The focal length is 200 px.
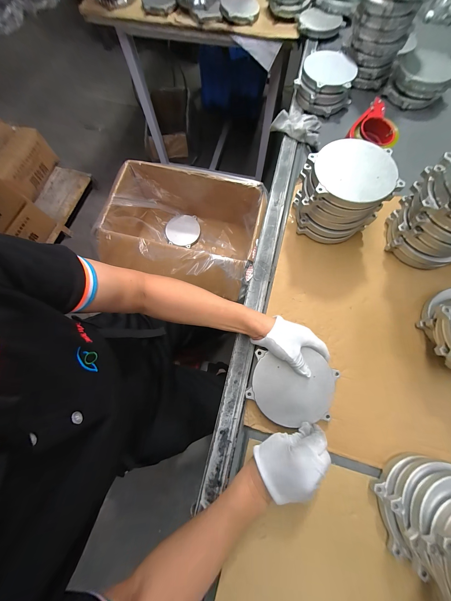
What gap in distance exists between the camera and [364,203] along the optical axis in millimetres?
320

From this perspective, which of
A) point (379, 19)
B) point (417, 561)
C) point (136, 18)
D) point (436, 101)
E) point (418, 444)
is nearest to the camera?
point (417, 561)

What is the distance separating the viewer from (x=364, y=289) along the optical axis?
409 mm

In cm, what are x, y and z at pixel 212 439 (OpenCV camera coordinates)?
(-2.1, 23.0, 33.8)

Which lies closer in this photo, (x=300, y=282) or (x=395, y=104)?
(x=300, y=282)

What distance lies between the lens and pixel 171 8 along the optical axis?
2.243ft

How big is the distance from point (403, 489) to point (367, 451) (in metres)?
0.053

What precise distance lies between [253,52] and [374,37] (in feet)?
1.315

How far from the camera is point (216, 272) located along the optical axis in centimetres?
57.9

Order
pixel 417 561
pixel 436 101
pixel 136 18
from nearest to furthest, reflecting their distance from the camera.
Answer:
pixel 417 561 → pixel 436 101 → pixel 136 18

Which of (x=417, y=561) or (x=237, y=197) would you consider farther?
(x=237, y=197)

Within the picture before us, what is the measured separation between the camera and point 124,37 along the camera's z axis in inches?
30.60

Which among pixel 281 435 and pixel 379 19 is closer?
pixel 281 435

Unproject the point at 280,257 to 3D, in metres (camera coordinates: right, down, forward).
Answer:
(0.116, -0.090, 0.433)

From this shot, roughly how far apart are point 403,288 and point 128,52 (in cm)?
130.1

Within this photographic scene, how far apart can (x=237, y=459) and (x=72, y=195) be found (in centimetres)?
171.4

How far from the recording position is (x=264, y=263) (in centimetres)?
42.3

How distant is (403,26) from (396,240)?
54.6 centimetres

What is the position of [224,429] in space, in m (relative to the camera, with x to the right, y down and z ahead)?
(-0.002, 0.215, 0.340)

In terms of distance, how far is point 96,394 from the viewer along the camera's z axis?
0.833 feet

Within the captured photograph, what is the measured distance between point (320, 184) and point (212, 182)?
0.423m

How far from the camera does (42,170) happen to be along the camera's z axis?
1254 mm

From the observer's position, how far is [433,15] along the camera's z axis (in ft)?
2.194
